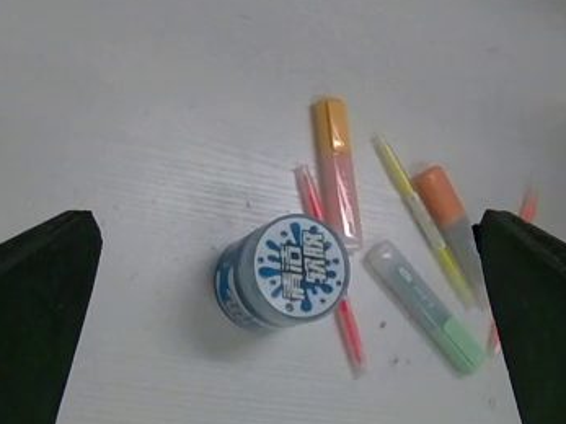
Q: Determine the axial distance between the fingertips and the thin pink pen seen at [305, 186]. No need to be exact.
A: 19 centimetres
